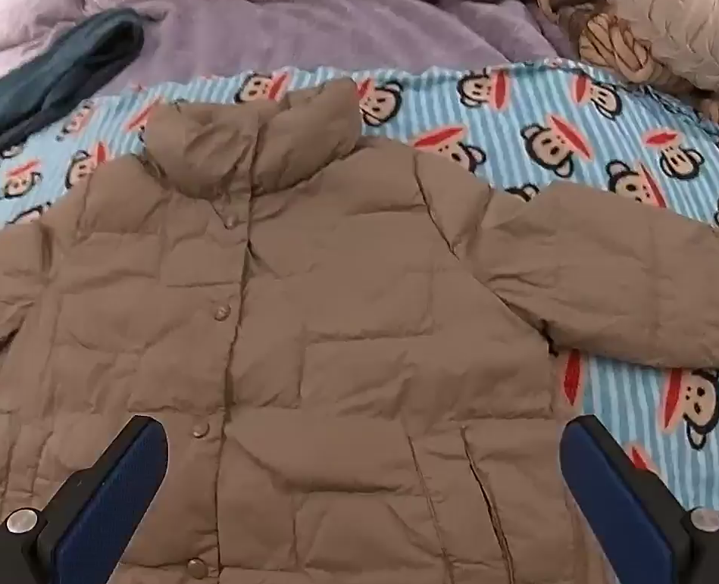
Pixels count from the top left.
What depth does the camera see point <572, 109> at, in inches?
It's 18.4 inches away.
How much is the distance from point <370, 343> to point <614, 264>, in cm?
Close to 21.8 centimeters.
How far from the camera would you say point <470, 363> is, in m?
It's roughly 0.322 meters from the lens.
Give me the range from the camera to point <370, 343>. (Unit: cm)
About 34.3 centimeters.
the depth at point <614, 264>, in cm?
Point <614, 264> sits about 35.4 centimeters away.
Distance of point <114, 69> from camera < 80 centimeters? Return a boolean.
True
